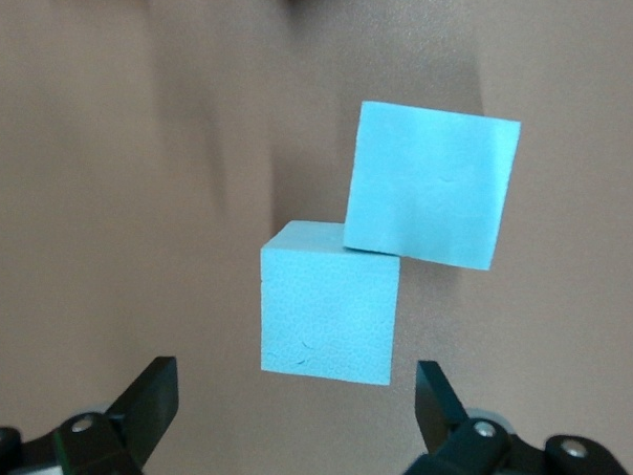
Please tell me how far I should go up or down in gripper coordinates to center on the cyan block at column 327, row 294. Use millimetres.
You'd move 33 mm up.
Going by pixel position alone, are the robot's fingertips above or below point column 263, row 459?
In the picture, the robot's fingertips are above point column 263, row 459.
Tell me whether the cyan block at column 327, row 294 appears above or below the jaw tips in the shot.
The cyan block at column 327, row 294 appears above the jaw tips in the shot.
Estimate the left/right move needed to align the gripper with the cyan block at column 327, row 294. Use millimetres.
My estimate is 12 mm right.
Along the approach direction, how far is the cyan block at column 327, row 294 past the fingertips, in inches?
Roughly 0.5 in.
